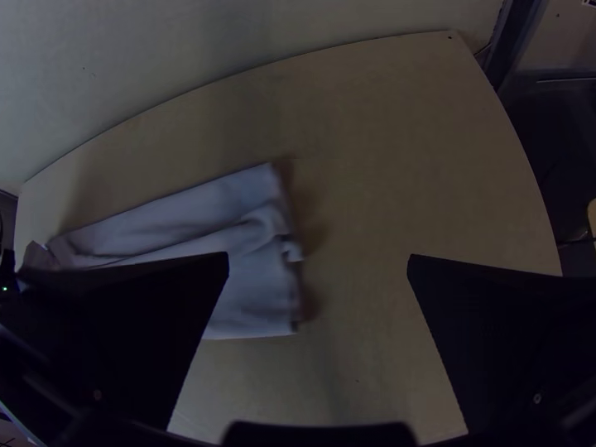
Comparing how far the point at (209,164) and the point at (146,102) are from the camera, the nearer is the point at (209,164).
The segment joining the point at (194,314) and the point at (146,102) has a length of 52.3 cm.
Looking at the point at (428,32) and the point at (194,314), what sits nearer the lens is the point at (194,314).
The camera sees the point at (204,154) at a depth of 39.3 cm.
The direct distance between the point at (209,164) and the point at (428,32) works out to 41.1 cm.
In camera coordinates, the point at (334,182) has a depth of 34.0 cm.
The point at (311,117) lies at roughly 36.6 cm from the camera.
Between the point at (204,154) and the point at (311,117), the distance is 16.4 cm.
